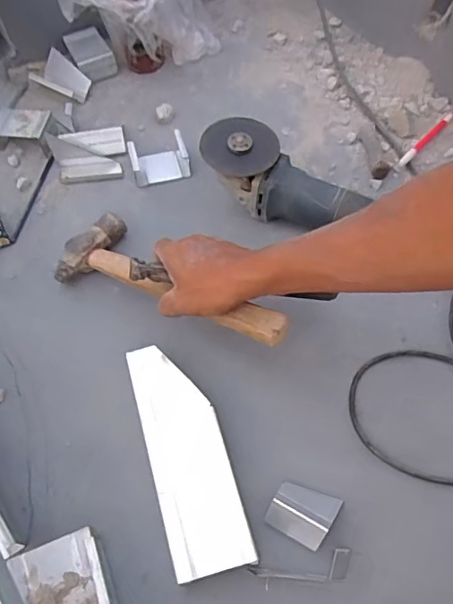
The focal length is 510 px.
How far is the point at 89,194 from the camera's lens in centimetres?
73.9

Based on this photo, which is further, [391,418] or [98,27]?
[98,27]

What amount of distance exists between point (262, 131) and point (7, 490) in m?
0.497

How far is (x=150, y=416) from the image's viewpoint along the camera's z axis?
0.530 meters

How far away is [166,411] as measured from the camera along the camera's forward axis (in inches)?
20.73

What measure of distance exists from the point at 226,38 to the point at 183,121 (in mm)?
206

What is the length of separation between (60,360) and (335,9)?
826 millimetres

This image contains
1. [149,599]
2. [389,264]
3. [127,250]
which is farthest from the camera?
[127,250]

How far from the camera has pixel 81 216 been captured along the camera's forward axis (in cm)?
72.3

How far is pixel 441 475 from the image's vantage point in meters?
0.495

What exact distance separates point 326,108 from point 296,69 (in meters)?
0.097

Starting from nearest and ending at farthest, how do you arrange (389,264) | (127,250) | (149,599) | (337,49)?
1. (389,264)
2. (149,599)
3. (127,250)
4. (337,49)

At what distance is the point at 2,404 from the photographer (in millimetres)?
570

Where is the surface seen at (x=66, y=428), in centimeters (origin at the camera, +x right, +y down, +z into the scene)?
(-17.5, 14.2, 55.8)

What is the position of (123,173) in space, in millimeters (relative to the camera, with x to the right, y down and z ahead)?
(-140, -173, 754)

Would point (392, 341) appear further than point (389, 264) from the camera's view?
Yes

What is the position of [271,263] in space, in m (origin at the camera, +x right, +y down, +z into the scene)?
(0.040, -0.030, 0.446)

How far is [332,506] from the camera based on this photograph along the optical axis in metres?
0.474

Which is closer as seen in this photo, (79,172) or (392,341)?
(392,341)

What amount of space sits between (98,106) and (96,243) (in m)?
0.292

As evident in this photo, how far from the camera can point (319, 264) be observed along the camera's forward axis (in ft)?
1.373

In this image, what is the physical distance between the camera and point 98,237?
0.654 m

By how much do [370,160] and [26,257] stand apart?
0.491 metres
